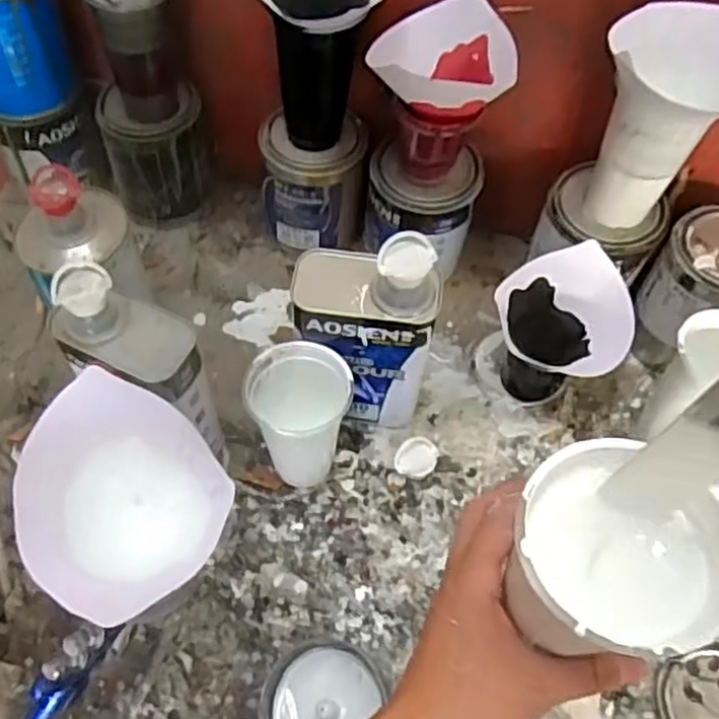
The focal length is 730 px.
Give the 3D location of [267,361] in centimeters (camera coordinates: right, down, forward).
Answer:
(-7.6, 0.2, 58.8)

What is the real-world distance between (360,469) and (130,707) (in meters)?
0.283

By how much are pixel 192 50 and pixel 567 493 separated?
23.81 inches

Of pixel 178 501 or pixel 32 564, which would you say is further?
pixel 178 501

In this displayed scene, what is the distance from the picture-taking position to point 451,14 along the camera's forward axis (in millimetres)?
629

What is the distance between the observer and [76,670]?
49.2cm

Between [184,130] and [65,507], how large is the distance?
1.484 feet

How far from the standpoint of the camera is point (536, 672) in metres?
0.332

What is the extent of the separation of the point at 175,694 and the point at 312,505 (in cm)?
19.5

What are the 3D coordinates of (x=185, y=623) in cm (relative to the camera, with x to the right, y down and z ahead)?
(-14.6, 22.0, 58.9)

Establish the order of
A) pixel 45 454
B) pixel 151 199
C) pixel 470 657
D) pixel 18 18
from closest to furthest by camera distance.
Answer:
pixel 470 657 < pixel 45 454 < pixel 18 18 < pixel 151 199

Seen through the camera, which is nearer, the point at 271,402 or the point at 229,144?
the point at 271,402

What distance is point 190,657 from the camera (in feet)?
1.905

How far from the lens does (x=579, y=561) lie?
304mm

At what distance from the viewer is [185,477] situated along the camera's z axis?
419mm

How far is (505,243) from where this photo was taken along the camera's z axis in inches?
32.35

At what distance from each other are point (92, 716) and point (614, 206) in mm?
611

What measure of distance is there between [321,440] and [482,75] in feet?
1.103

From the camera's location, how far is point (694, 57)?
548 mm

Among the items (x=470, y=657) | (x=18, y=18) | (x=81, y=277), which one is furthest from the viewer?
(x=18, y=18)

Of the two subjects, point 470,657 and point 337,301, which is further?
point 337,301

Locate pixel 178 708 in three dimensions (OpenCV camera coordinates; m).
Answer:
(-0.145, 0.281, 0.565)

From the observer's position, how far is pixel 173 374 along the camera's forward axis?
1.746ft
